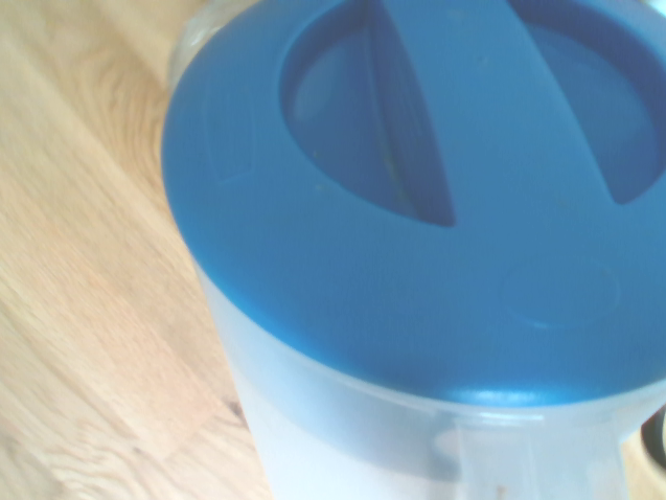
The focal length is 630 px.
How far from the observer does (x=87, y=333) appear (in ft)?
1.223

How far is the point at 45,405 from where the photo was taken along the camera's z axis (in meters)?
0.371

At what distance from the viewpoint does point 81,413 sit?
0.375 meters

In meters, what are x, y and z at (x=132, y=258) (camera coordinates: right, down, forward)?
(-0.118, 0.005, 0.375)

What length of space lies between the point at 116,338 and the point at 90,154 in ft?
0.355

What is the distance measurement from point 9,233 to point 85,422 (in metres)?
0.117

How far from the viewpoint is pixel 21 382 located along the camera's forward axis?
36.8 cm

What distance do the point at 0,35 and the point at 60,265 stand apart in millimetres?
131

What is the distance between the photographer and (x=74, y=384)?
37.4 cm

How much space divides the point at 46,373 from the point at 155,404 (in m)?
0.064

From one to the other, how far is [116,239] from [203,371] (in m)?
0.095

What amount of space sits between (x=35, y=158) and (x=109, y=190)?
4.3 centimetres

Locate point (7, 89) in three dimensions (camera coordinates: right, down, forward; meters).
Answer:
(-0.180, -0.089, 0.354)

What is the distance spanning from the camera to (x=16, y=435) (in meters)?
0.368

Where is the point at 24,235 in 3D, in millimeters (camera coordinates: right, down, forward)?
(-175, -8, 363)

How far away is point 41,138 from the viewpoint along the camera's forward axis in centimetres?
36.0

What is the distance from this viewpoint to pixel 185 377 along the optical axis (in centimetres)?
38.8

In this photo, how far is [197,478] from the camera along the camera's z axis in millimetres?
394
